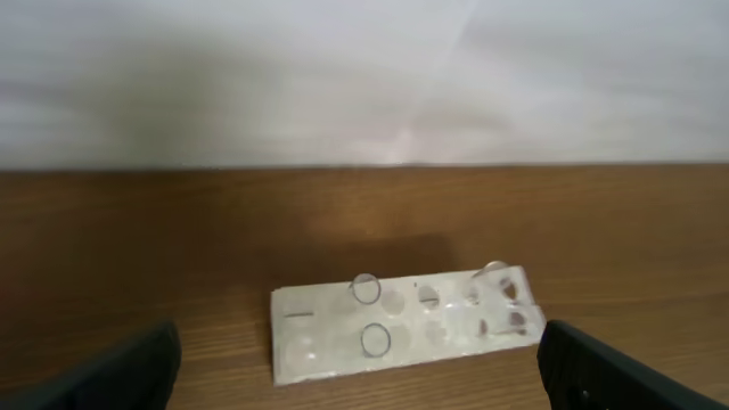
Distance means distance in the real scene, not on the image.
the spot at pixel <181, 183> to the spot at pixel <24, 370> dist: 6.6 inches
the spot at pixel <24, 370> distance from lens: 9.8 inches
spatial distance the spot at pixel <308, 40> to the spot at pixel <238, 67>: 2.0 inches
